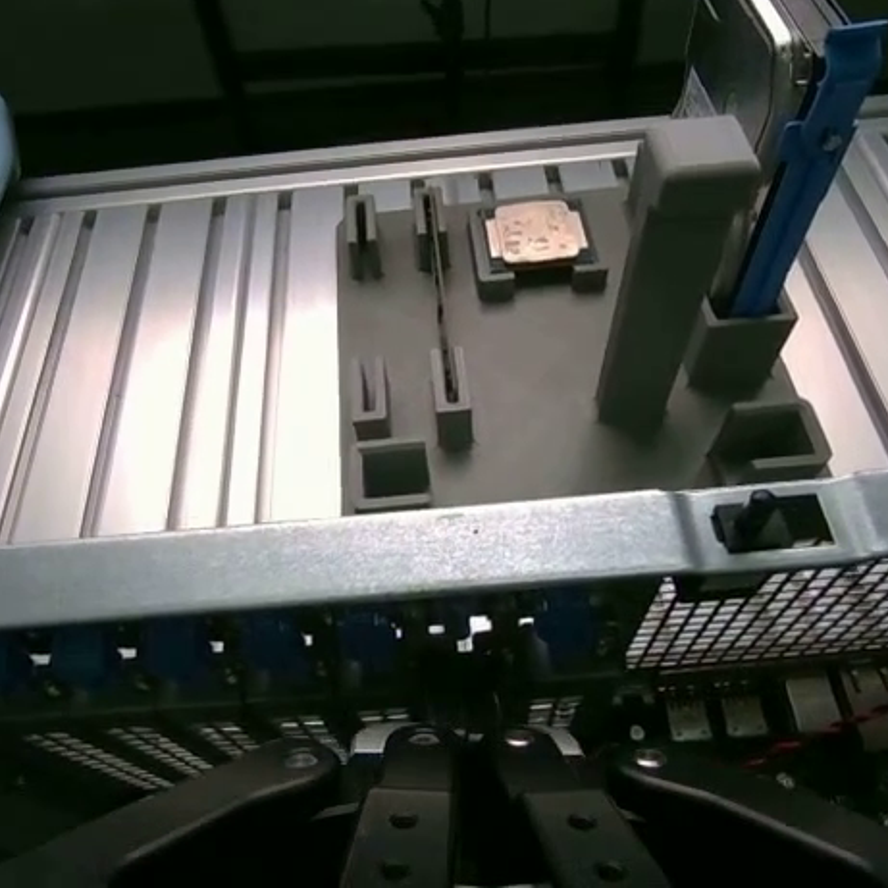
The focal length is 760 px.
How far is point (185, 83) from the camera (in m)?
1.514
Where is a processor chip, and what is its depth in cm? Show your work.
Location: (534, 232)
Edge pixels: (488, 236), (584, 228)
Span in pixels = √((584 − 488)² + (236 − 228)²) = 96 px
Actual span ≈ 5.1 cm
Depth = focal length × actual span / span in pixels = 760 × 5.1 / 96 = 40.4 cm
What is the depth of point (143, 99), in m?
1.550
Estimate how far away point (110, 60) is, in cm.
148.8
